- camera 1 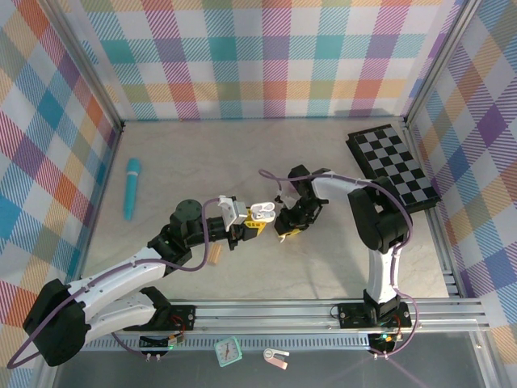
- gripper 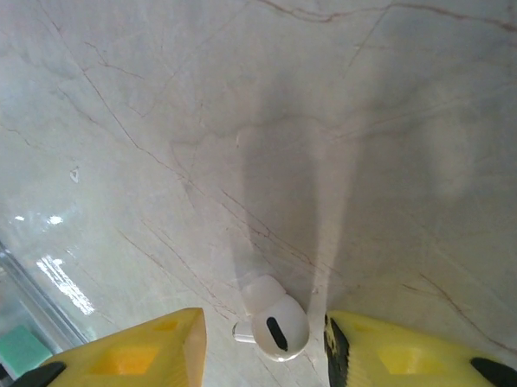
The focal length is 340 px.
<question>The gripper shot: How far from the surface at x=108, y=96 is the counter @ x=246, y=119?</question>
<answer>The estimated distance from the surface at x=108, y=96 to the counter @ x=246, y=119 is 2.2 inches.</answer>
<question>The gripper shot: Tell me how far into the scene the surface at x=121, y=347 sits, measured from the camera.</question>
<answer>The distance from the camera to the surface at x=121, y=347 is 2.8 inches.</answer>
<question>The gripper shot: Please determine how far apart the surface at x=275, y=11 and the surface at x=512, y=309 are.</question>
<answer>Between the surface at x=275, y=11 and the surface at x=512, y=309, the distance is 2.8 inches.</answer>
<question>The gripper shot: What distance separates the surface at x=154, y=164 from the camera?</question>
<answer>The image puts the surface at x=154, y=164 at a depth of 4.3 inches.</answer>
